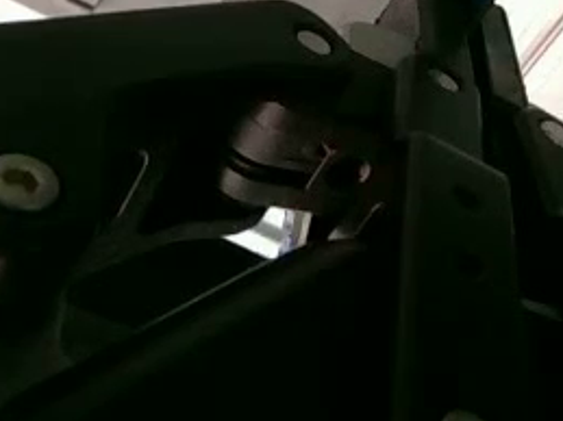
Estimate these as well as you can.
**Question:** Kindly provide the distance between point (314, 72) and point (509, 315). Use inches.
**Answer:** 1.7 inches

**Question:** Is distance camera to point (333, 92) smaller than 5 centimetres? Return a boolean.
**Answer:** false

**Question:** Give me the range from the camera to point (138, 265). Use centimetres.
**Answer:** 10.4 centimetres

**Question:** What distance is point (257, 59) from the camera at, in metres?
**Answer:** 0.106 metres

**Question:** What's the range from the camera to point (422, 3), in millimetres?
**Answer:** 144 millimetres

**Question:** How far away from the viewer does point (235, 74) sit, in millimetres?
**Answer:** 104 millimetres

